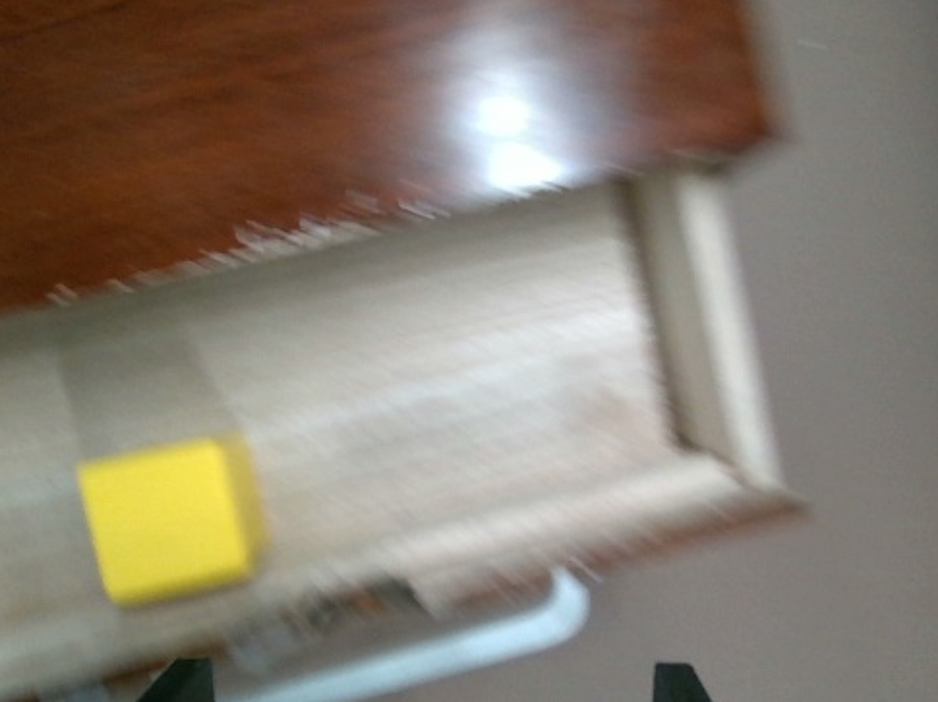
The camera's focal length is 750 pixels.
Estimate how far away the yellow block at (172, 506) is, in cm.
26.7
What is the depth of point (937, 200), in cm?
47.9
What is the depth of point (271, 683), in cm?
27.6
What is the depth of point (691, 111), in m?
0.247
